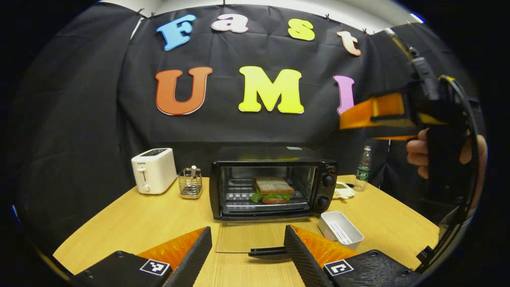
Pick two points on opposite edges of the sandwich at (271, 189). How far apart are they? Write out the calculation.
Physical size ~ 10.0 cm
Edge pixels: (256, 189), (293, 191)
Size in the image = sqrt((293 - 256)**2 + (191 - 189)**2) = 37 px
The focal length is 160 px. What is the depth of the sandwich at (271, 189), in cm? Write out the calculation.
Depth = focal length * physical size / size in the image = 160 * 10.0 / 37 = 43.2 cm
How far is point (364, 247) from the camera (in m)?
0.25
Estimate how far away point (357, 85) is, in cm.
73.5
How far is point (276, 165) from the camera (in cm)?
36.5
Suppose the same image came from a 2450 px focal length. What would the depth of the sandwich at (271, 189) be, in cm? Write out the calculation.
Depth = focal length * physical size / size in the image = 2450 * 10.0 / 37 = 662.2 cm
